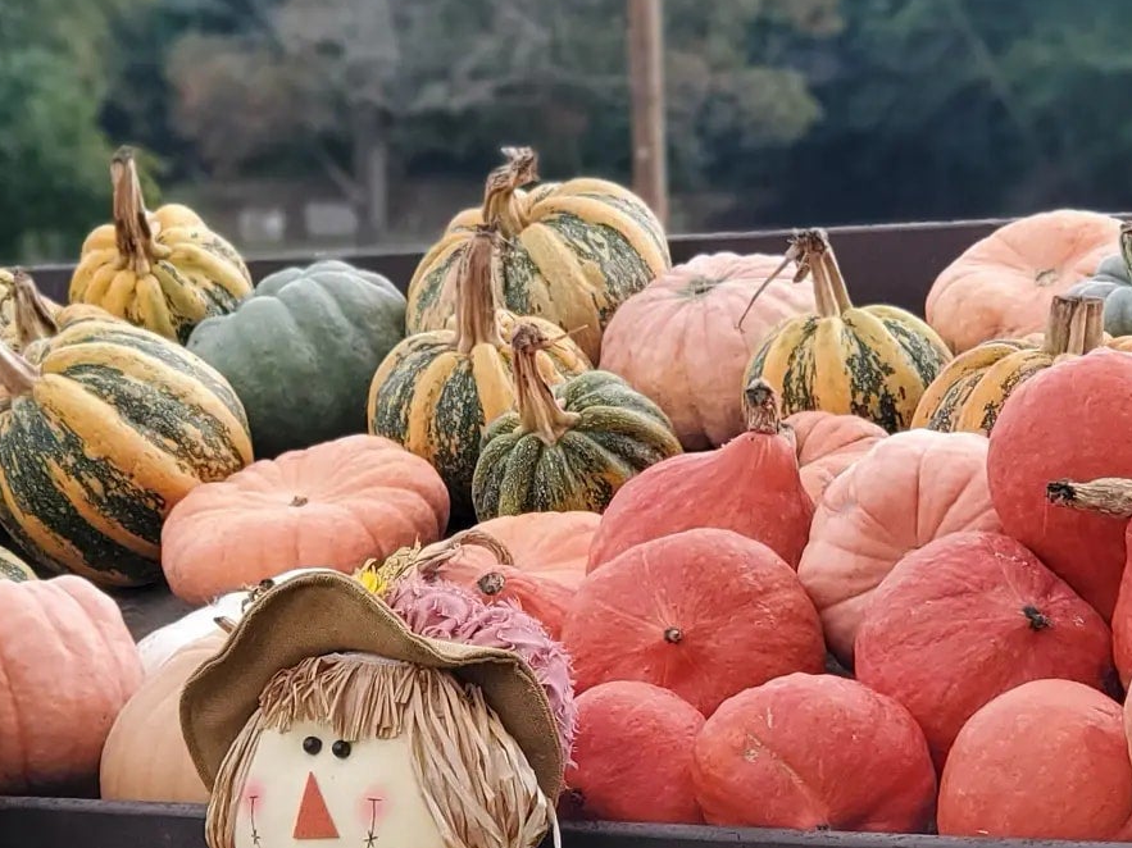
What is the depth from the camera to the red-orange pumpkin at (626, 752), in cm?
193.8
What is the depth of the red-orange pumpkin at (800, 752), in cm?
187.3
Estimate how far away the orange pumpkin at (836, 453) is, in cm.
261.1
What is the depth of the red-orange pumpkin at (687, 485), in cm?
227.9
